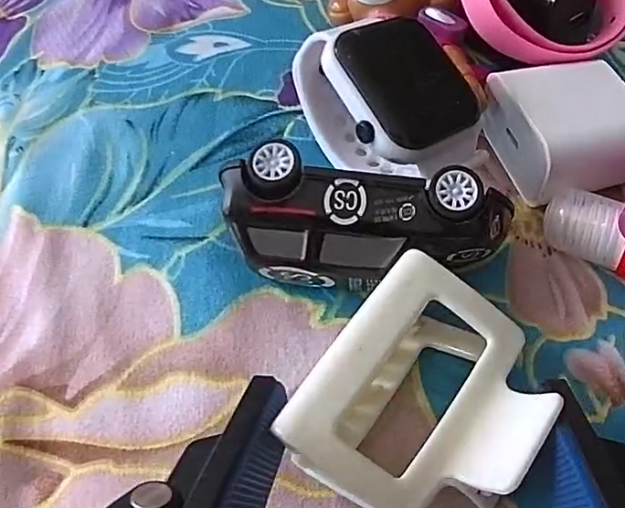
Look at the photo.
Question: Guess how far the white charger at pixel (567, 132) is from the lens.
Answer: The range from the camera to the white charger at pixel (567, 132) is 14.3 cm.

Question: Guess how far the white hair clip at pixel (407, 393) is from the lens.
Answer: The range from the camera to the white hair clip at pixel (407, 393) is 13.4 cm.

Question: Guess how far the white smartwatch at pixel (394, 100) is from the lens.
Answer: The range from the camera to the white smartwatch at pixel (394, 100) is 12.9 cm.

Question: Guess how far the black toy car at pixel (362, 228) is from the lens.
Answer: The range from the camera to the black toy car at pixel (362, 228) is 12.7 cm.

Question: Guess how far the tabletop at pixel (47, 183) is from the lens.
Answer: The range from the camera to the tabletop at pixel (47, 183) is 18.0 cm.

Question: Guess how far the point at (78, 216) is from the lens.
Answer: The range from the camera to the point at (78, 216) is 17.2 cm.

